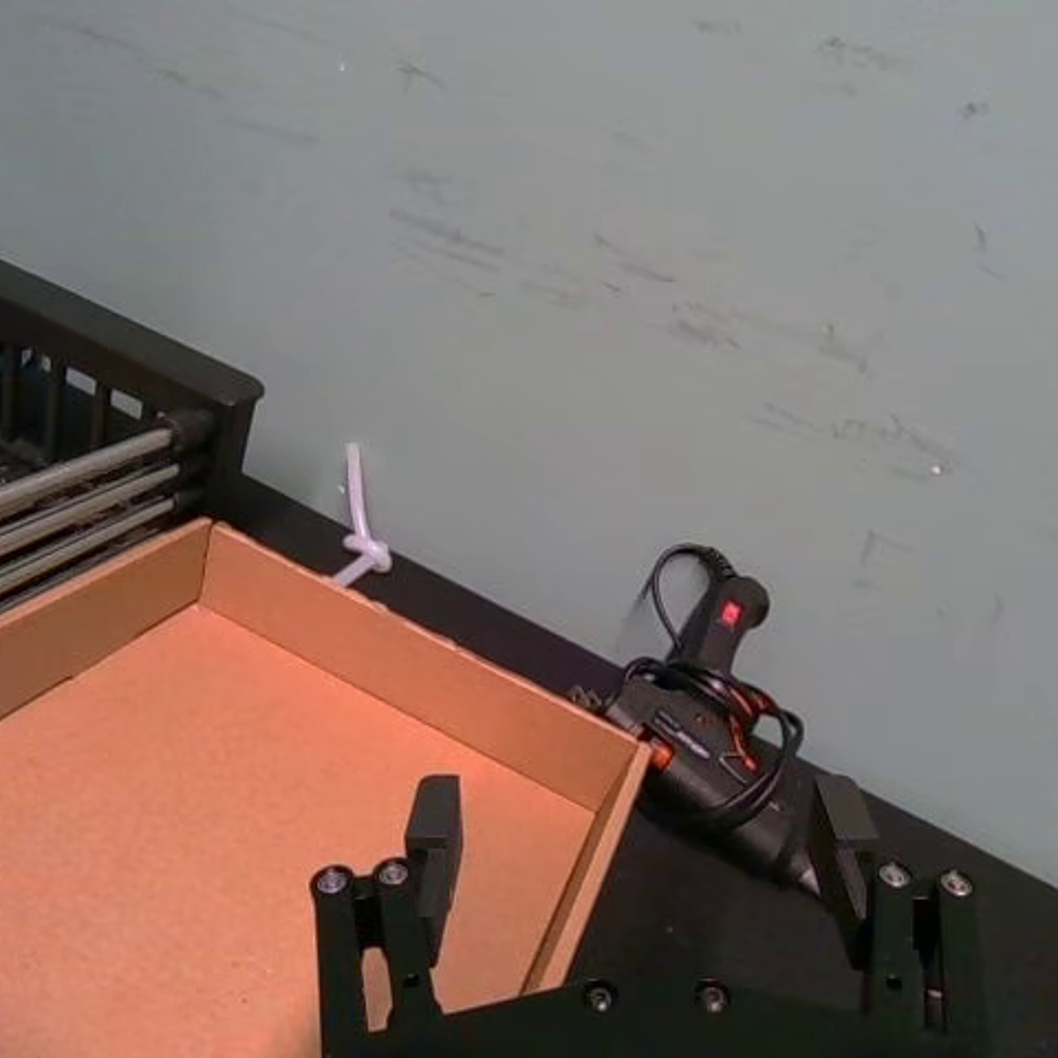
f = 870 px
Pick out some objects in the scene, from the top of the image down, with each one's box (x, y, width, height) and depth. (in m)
white zip tie: [333, 443, 59, 143]; 0.429 m
black heat gun: [604, 544, 214, 349]; 0.346 m

